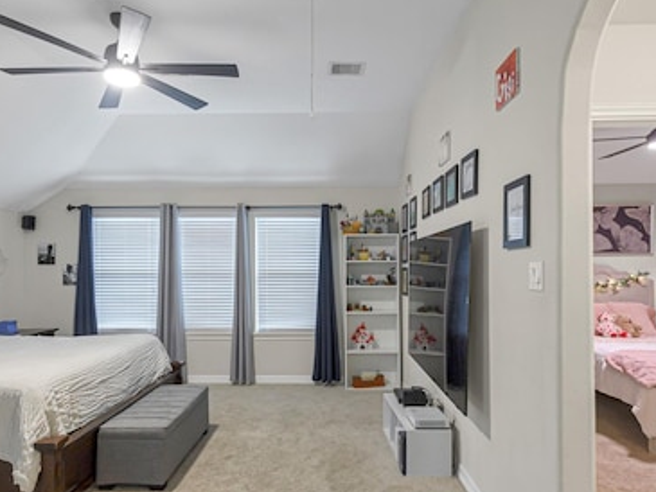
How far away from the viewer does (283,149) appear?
17.3ft

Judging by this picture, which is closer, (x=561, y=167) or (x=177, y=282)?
(x=561, y=167)

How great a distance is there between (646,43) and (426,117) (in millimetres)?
1922

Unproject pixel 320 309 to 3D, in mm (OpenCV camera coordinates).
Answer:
(-96, 746, 5567)

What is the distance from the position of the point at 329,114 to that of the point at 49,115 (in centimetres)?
259

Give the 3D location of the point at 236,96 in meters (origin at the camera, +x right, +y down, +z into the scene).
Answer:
(-0.83, -1.33, 4.29)

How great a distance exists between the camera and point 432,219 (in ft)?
12.6

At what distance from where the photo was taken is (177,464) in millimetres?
3039

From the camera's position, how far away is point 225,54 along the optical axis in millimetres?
3505

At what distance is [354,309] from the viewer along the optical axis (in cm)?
557

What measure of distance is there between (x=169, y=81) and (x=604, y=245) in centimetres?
494

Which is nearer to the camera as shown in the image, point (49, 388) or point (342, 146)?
point (49, 388)

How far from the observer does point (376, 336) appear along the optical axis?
5667 mm

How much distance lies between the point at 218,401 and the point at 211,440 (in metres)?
1.16

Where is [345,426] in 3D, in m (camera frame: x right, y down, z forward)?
(0.14, 1.52, 4.03)

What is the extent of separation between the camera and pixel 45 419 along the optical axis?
8.09 ft

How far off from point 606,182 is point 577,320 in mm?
4609

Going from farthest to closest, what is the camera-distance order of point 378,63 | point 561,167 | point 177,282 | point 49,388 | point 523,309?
point 177,282 → point 378,63 → point 49,388 → point 523,309 → point 561,167

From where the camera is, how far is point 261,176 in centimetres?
561

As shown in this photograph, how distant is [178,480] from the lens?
295 cm

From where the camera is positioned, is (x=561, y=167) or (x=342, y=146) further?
(x=342, y=146)

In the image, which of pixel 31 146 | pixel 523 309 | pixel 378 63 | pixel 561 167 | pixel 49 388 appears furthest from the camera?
pixel 31 146

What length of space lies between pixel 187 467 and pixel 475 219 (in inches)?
95.3
